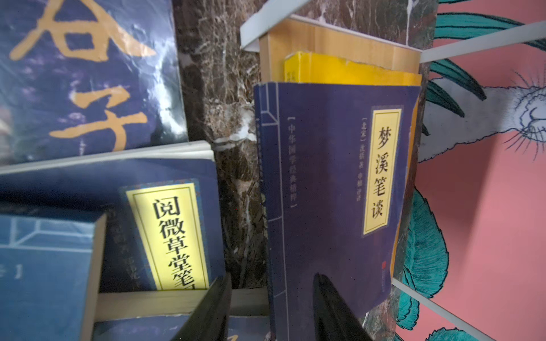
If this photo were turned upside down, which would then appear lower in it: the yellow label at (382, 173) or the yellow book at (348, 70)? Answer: the yellow book
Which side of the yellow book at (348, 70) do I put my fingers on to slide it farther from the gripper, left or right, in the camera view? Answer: left
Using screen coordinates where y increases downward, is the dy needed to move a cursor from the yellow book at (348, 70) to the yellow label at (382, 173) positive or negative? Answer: positive
